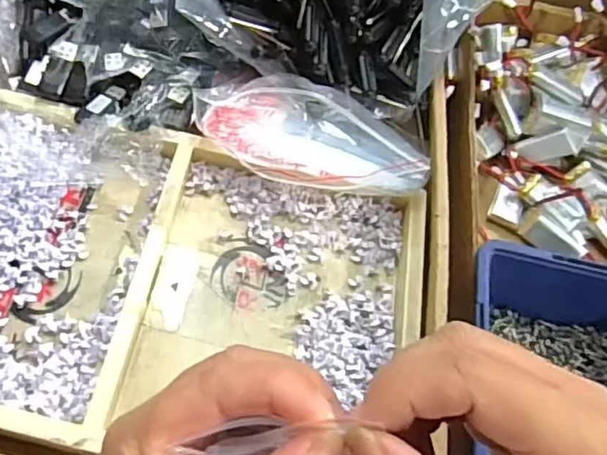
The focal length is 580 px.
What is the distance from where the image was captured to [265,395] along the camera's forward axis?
0.19 m

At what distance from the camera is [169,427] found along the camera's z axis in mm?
190

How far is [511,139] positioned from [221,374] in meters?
0.32

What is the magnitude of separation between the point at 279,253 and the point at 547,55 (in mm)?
264

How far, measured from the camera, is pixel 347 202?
39.4 centimetres

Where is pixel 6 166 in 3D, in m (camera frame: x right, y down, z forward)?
(-0.193, -0.039, 0.356)

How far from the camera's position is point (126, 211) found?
367 mm

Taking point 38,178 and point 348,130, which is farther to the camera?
point 348,130

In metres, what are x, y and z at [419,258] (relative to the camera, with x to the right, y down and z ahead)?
(0.068, 0.017, 0.373)

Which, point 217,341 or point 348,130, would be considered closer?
point 217,341

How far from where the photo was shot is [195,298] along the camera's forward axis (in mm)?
356

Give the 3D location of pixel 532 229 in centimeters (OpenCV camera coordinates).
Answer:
(15.0, -0.2, 41.3)

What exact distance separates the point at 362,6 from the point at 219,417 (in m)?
0.31

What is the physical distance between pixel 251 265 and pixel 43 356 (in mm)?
130

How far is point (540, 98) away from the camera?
0.42 meters

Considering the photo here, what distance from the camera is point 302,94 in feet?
1.27

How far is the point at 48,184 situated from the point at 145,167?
63 mm

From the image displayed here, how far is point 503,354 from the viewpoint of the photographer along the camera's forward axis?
191mm

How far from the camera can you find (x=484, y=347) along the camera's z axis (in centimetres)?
19.1

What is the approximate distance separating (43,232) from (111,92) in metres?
0.11
